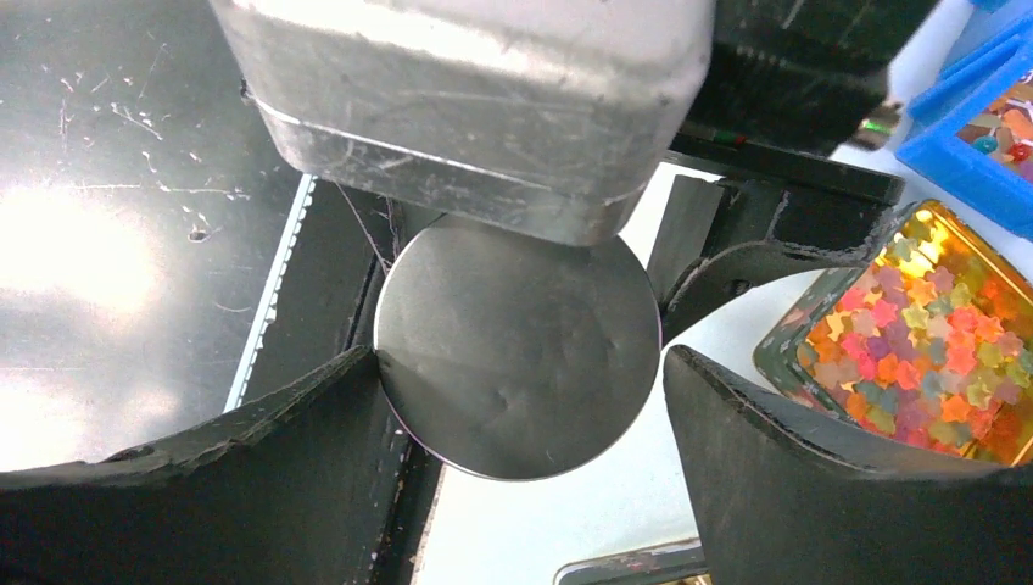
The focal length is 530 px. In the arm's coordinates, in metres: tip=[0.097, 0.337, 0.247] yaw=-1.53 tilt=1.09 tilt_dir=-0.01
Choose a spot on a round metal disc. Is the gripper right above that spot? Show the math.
Round metal disc: pixel (518, 334)
Going straight down, the gripper lands at: (518, 356)
Offset right in the picture ~ 0.000 m
Offset up in the picture ~ 0.006 m
Picture right, in the arm's axes = (cos(yaw), sin(yaw)) = (cos(-1.53), sin(-1.53)) = (0.041, -0.999)
Picture up, in the arm's axes = (-sin(yaw), cos(yaw)) = (0.999, 0.041)
Move = offset right * picture right + offset up * picture up = 0.000 * (0.041, -0.999) + 0.006 * (0.999, 0.041) = (0.006, 0.000) m
Goal = tip + move = (0.097, 0.337) + (0.006, 0.000) = (0.103, 0.337) m
Distance to move = sqrt(0.006**2 + 0.000**2) = 0.006 m
Lined up (within 0.02 m)? 0.006 < 0.02, so yes
